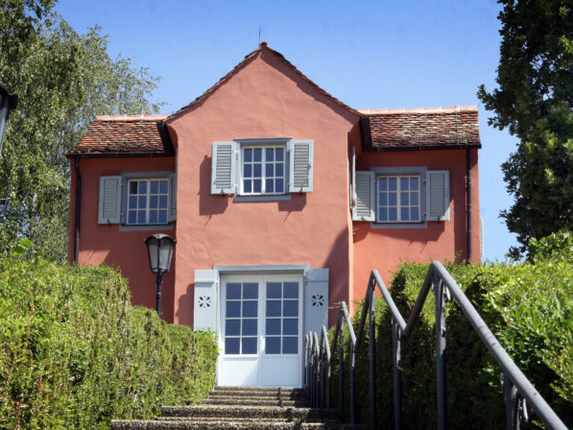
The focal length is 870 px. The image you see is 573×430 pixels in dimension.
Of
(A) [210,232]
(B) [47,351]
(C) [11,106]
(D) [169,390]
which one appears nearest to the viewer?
(B) [47,351]

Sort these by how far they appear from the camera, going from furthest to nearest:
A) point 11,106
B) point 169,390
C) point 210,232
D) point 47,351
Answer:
point 210,232, point 169,390, point 11,106, point 47,351

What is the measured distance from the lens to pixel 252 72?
650 inches

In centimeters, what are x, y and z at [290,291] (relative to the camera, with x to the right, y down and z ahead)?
(7, 139, 1595)

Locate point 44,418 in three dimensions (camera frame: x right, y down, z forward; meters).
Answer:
(-1.26, 1.06, 4.52)

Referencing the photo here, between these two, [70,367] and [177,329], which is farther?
[177,329]

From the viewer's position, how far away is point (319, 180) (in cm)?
1612

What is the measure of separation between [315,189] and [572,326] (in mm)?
12855

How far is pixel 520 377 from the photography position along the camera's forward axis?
288 cm

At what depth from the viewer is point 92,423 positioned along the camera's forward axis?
5.63 m

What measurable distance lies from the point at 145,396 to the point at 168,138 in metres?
10.3

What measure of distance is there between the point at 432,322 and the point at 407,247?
12.4 metres

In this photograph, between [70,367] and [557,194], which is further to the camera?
[557,194]

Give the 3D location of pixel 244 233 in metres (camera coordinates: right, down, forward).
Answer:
(-0.77, 0.34, 16.00)

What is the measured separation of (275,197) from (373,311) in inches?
398

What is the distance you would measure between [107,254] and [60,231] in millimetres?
12621

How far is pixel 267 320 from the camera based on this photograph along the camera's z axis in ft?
51.8

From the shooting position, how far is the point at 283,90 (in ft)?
53.9

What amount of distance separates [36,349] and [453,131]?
14223mm

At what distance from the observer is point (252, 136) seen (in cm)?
1632

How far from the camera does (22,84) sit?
17.8 m

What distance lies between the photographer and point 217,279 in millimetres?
15842

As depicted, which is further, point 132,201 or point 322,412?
point 132,201
